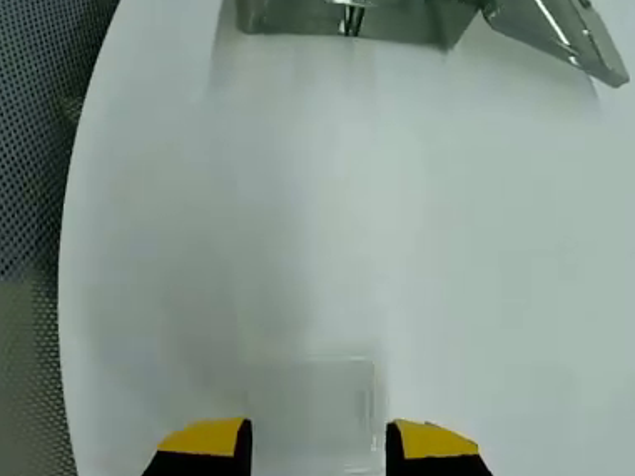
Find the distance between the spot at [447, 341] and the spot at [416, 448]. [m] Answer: 0.06 m
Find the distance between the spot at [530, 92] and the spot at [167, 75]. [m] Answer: 0.19 m
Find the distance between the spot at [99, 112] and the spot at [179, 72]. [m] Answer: 0.04 m
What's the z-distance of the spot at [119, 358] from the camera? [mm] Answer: Its depth is about 124 mm.
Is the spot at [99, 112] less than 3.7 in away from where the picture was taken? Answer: no
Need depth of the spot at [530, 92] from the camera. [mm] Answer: Looks like 164 mm.
